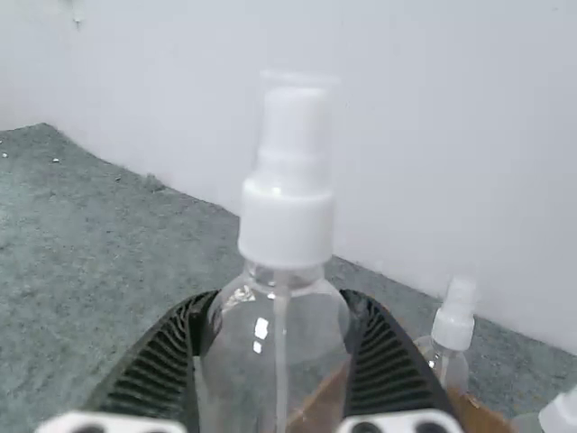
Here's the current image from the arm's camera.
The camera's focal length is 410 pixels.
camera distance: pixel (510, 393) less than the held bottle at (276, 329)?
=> No.
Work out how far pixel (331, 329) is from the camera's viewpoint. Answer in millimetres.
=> About 107 mm.
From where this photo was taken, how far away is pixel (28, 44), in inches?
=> About 23.8 in.
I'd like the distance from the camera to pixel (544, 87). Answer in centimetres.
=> About 35.0 cm.
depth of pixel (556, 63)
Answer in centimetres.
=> About 33.9 cm.
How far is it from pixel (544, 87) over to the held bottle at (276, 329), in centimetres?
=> About 35.9 cm.
